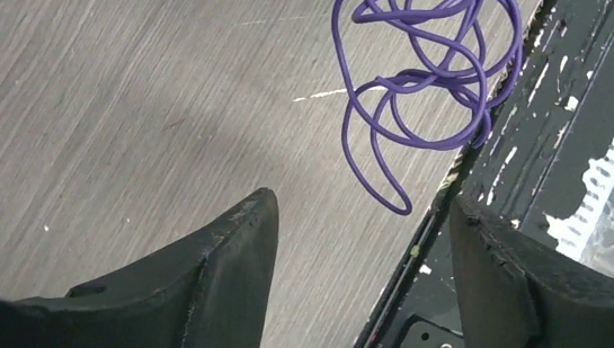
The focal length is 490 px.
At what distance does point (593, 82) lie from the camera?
14.37 inches

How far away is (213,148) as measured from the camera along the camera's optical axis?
0.328m

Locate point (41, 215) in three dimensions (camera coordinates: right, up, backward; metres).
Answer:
(-0.158, -0.024, -0.317)

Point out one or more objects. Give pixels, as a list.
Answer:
- purple cable (421, 14)

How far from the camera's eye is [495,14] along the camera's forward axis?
0.348 m

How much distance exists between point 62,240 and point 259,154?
5.08 inches

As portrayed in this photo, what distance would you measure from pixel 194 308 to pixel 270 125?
0.839 feet

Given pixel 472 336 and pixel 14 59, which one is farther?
pixel 14 59

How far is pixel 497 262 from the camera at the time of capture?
0.287 ft

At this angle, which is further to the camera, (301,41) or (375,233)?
(375,233)

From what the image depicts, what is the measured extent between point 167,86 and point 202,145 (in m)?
0.043

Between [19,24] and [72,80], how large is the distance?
0.042m

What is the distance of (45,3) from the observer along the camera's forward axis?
0.301 metres

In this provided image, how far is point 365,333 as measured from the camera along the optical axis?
36.4 centimetres

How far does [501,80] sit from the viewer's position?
363 mm

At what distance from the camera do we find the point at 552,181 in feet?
1.215

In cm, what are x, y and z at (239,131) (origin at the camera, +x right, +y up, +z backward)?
(-4.3, 2.9, -32.9)

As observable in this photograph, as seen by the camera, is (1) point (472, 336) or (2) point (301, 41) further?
(2) point (301, 41)
